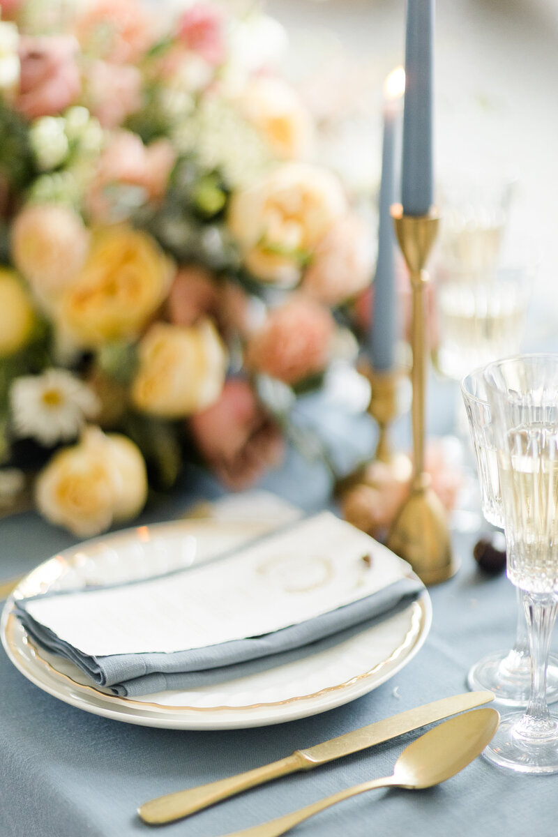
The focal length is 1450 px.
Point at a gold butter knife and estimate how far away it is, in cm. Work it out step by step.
Location: (305, 759)
Edges: (142, 817), (491, 694)
Size in pixels = sqrt((491 - 142)^2 + (817 - 694)^2) = 370 px
Actual size: about 20.4 cm
Depth = focal length * actual size / size in pixels = 1450 * 20.4 / 370 = 79.9 cm
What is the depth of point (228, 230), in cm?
114.1
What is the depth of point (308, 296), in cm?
117.3
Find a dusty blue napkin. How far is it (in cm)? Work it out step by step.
Location: (224, 654)
Edges: (40, 644), (418, 594)
Size in pixels = sqrt((418 - 40)^2 + (644 - 594)^2) = 381 px
Actual size: about 22.5 cm
Depth = focal length * actual size / size in pixels = 1450 * 22.5 / 381 = 85.6 cm
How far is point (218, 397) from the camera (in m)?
1.15
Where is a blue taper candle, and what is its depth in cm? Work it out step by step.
Location: (387, 233)
Edges: (380, 371), (395, 70)
Size in pixels = sqrt((395 - 380)^2 + (371 - 70)^2) = 301 px
Actual size: about 22.1 cm
Depth = focal length * actual size / size in pixels = 1450 * 22.1 / 301 = 106.5 cm
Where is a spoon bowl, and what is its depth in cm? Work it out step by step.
Location: (445, 749)
Edges: (394, 783), (498, 714)
Size in pixels = sqrt((498 - 394)^2 + (783 - 714)^2) = 125 px
Actual size: about 6.9 cm
Depth = focal length * actual size / size in pixels = 1450 * 6.9 / 125 = 80.0 cm
